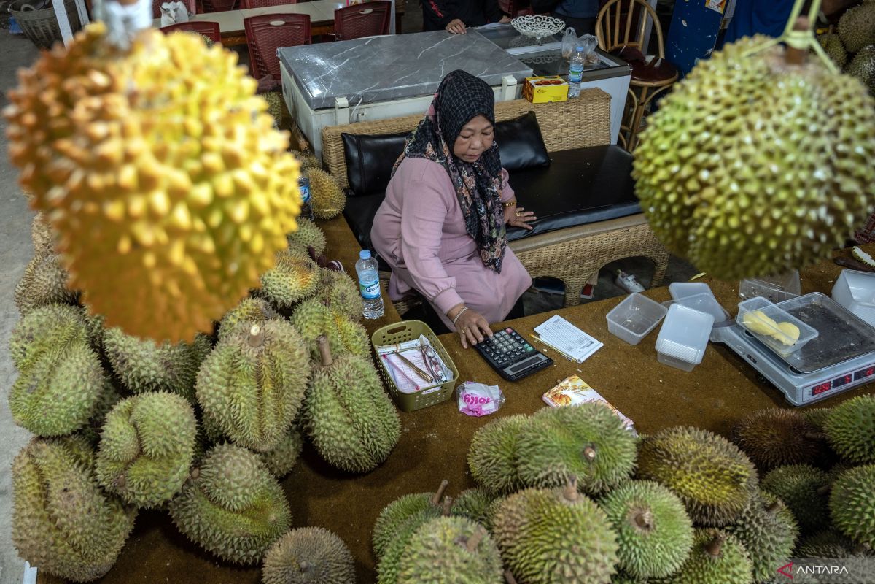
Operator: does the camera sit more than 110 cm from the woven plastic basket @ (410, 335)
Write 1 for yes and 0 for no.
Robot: 1
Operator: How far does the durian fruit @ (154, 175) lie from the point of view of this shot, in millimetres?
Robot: About 738 mm
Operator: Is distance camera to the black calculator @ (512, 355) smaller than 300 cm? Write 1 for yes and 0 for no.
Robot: 1
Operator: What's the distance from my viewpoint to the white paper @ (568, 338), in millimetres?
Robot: About 1754 mm
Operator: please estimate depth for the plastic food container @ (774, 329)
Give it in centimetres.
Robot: About 165.8 cm
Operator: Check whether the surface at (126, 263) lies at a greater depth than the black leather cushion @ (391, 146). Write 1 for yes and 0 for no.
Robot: 0
